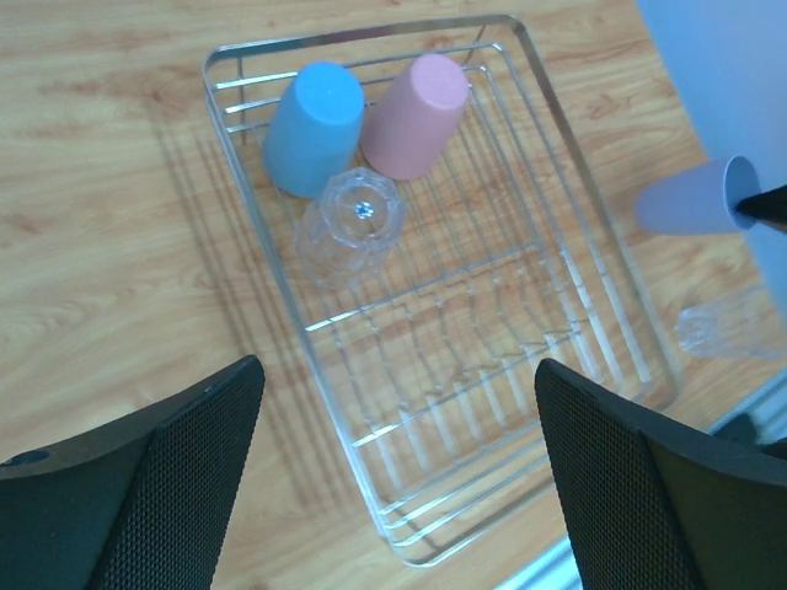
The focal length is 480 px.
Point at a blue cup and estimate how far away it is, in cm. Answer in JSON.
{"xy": [316, 127], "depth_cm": 34.4}
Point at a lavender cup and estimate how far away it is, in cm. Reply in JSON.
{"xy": [689, 203], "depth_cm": 50.5}
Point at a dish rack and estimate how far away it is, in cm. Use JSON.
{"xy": [370, 35], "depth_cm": 40.1}
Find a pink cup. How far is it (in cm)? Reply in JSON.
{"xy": [415, 113], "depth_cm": 38.7}
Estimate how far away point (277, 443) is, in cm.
41.4
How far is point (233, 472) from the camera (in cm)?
12.2
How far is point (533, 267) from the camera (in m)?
0.544
